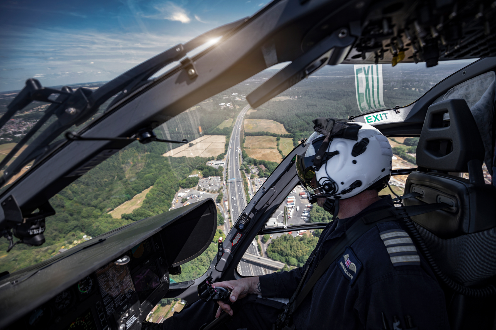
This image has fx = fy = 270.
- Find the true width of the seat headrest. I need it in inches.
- About 10.0 in
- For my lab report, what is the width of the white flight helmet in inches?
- About 8.1 in
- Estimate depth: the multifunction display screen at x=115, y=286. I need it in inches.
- About 39.1 in
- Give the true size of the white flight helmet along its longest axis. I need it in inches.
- About 12.9 in
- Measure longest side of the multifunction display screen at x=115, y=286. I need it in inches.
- About 7.1 in
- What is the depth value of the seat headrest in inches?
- About 36.4 in
